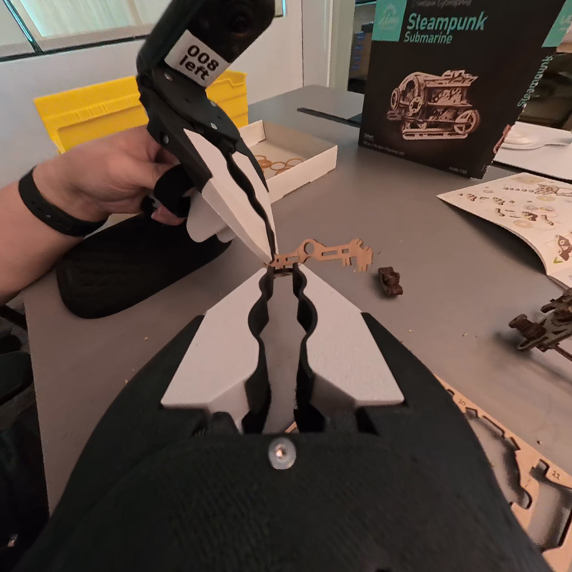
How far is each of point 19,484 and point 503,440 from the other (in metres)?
0.442

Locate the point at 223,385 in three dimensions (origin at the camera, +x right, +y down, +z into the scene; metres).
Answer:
(-0.018, 0.028, 0.068)

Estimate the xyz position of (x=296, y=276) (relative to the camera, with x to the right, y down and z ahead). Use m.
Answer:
(0.006, -0.005, 0.127)

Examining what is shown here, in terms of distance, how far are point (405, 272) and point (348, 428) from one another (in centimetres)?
21.4

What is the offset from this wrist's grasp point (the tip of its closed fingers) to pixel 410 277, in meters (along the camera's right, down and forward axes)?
(0.123, 0.005, 0.081)

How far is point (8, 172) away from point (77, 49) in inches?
42.35

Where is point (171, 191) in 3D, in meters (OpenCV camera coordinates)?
(-0.081, -0.067, 0.170)

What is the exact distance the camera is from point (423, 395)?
0.065m

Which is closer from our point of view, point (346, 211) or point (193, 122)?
point (193, 122)

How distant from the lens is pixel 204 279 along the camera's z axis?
25.3cm

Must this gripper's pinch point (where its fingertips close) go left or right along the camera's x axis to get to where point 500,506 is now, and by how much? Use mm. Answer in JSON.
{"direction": "right", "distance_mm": 43}

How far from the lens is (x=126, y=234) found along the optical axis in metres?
0.280

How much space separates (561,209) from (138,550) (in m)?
0.403

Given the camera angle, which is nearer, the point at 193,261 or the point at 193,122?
the point at 193,122

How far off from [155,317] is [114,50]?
2.782 m

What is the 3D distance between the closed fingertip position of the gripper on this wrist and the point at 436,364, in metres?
0.139

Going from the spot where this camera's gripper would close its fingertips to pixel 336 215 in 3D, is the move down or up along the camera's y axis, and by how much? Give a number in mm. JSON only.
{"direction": "up", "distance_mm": 76}

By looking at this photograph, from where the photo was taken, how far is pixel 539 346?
171 mm

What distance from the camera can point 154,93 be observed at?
0.157 m

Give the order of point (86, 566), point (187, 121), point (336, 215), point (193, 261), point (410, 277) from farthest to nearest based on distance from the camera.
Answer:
point (336, 215) → point (193, 261) → point (410, 277) → point (187, 121) → point (86, 566)

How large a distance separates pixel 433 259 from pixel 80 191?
33.2 cm

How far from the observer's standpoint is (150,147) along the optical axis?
0.620 feet

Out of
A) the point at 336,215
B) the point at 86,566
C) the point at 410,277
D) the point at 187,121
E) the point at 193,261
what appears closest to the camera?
the point at 86,566

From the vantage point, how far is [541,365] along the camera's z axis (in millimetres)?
174

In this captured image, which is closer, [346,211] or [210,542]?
[210,542]

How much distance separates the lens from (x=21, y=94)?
1711mm

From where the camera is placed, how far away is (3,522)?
23.3 cm
